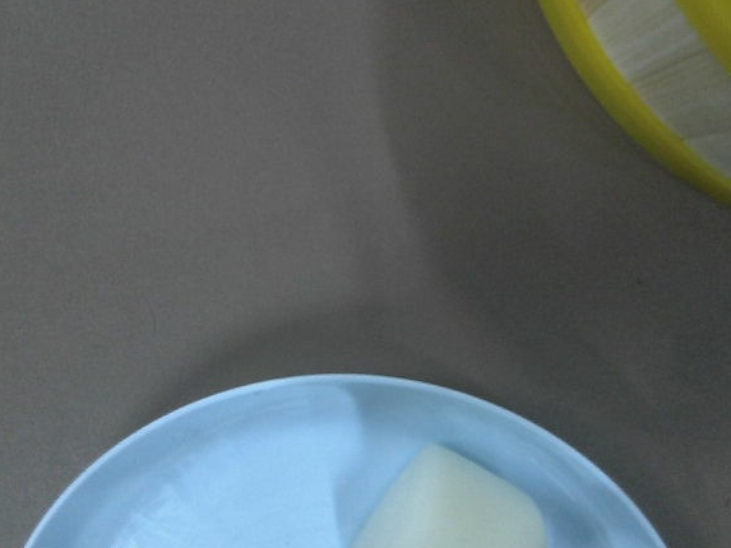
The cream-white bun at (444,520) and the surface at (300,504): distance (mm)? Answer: Roughly 43 millimeters.
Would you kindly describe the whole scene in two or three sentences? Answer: A plain grey surface fills most of the view, with soft shadows across it. At the bottom is part of a light blue plate with a pale, smooth, bun-like item on it. In the top right corner, a yellow-edged object with a pale, wood-like woven inside is partly visible.
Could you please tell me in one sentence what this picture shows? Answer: It shows part of a light blue plate holding a smooth, cream-white item on a grey surface, with part of a yellow-rimmed object in the top right corner.
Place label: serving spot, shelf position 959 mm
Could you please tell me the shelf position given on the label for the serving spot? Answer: 959 mm
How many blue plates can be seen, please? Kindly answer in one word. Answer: One
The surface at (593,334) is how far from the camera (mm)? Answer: Roughly 158 millimeters.
